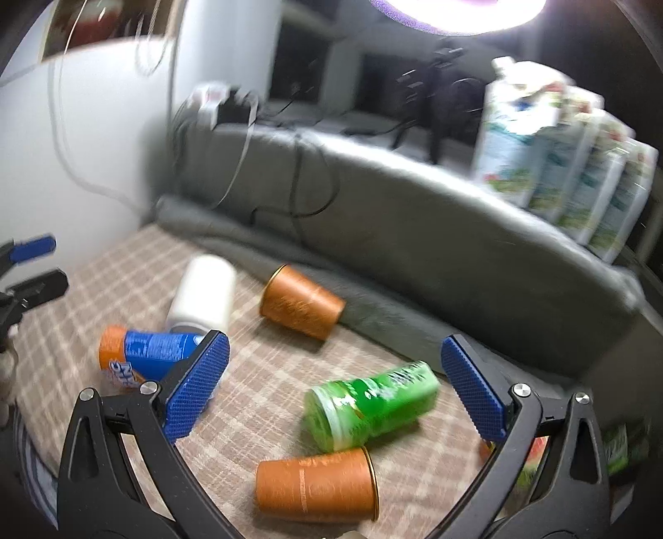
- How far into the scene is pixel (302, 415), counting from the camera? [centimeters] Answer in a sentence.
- Pixel (302, 415) has a depth from the camera of 21.6 centimeters.
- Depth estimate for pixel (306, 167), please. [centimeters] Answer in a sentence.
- In this image, the depth of pixel (306, 167) is roughly 29.0 centimeters.
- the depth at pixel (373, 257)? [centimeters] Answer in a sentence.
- Pixel (373, 257) appears at a camera distance of 30.3 centimeters.
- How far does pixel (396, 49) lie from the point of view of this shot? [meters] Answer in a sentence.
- The range from the camera to pixel (396, 49) is 0.710 meters.
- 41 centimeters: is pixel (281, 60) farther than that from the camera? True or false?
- true
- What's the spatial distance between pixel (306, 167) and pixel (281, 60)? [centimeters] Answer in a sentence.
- Pixel (306, 167) and pixel (281, 60) sit about 72.5 centimeters from each other.
